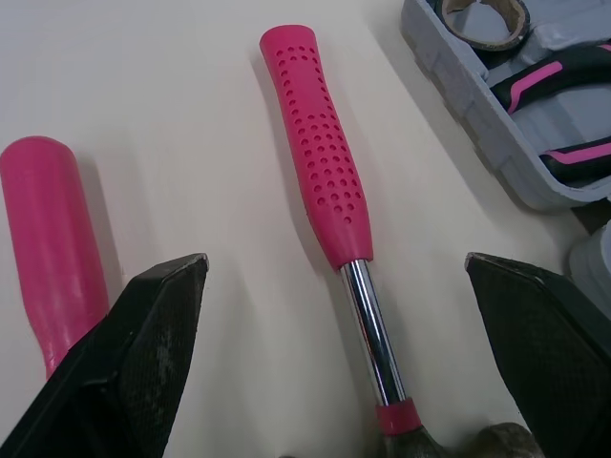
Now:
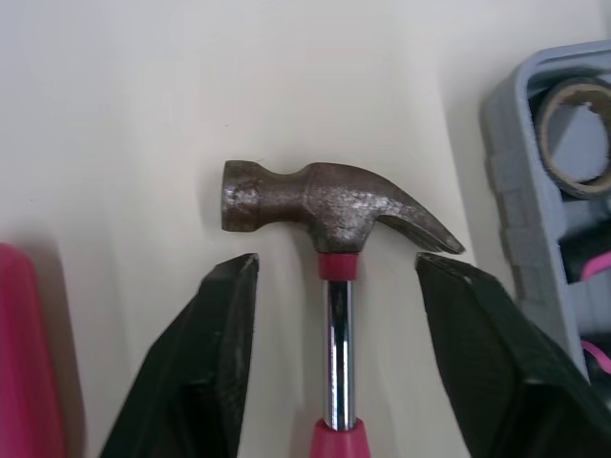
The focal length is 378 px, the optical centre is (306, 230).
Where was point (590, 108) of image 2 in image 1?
[481, 2]
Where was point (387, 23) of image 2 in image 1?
out of view
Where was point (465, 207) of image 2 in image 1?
[406, 86]
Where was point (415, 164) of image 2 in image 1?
[357, 65]
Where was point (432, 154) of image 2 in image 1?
[369, 57]
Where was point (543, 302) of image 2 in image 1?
[489, 127]
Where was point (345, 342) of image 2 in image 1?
moved
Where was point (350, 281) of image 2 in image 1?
moved
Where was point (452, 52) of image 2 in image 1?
out of view
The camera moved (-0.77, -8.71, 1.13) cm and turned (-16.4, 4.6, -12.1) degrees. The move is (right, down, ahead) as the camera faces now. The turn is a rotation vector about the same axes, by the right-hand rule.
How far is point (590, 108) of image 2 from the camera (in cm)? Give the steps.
Match in image 1: (481, 2)
Lens distortion: small
Without the rotation = (481, 2) rotated by (16.4, -4.6, 12.1) degrees = (546, -112)
Disparity in y = -112 − 108 = -220 px
Pixels from centre = -112 − 230 = -342 px
Depth = (focal length × move down − pixels from centre × move ahead) / disparity = (378 × (-8.71) − (-342) × 1.13) / (-220) = (-3292.38 − (-386.46)) / (-220) = -2905.92 / (-220) = 13.2 cm
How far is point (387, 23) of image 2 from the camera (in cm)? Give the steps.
Match in image 1: out of view, so can't triangulate
Depth by eye ≈ 12.8 cm
